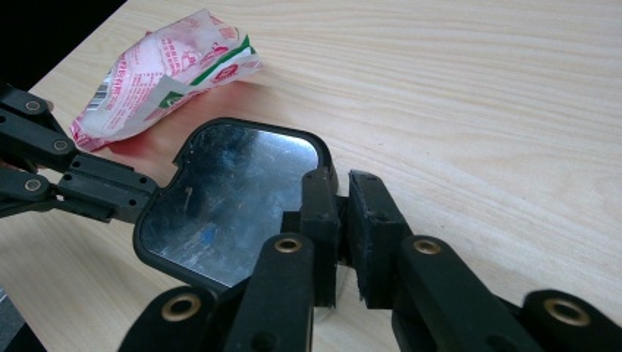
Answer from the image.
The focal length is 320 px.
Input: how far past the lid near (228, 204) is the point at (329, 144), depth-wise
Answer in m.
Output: 0.124
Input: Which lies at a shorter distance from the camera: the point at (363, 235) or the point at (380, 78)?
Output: point at (363, 235)
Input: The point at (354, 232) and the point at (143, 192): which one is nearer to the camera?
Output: point at (354, 232)
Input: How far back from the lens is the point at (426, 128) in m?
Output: 0.223
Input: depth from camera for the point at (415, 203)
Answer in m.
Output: 0.198
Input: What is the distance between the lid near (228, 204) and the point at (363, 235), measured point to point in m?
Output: 0.054
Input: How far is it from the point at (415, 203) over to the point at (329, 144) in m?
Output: 0.077
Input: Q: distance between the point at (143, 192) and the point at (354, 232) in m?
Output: 0.110
